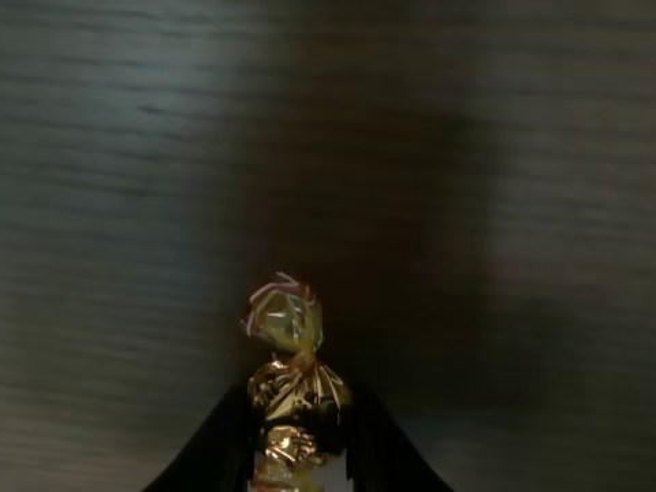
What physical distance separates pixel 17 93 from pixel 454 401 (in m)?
0.11

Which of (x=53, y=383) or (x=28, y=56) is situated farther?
(x=53, y=383)

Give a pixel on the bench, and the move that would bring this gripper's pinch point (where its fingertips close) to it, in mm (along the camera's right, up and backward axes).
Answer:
(37, 205), offset (-53, 39, 13)

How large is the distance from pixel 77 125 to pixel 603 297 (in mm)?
106

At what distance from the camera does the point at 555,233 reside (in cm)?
8.6

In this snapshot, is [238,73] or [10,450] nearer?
[238,73]

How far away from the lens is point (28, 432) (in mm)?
106

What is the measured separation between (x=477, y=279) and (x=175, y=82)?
0.221 feet

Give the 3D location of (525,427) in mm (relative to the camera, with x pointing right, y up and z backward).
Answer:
(44, -41, -102)

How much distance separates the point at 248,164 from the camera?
82 millimetres

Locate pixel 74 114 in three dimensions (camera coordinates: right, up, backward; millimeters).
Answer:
(-46, 24, -79)

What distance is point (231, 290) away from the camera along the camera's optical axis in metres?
0.09

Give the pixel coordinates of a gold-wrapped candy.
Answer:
(283, 325)

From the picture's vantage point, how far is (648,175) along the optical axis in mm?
82

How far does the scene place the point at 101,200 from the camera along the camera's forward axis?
85 millimetres

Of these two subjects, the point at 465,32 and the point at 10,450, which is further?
the point at 10,450

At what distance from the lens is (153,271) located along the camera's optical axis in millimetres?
90

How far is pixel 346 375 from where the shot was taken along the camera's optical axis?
97mm

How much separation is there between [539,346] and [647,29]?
0.06 metres
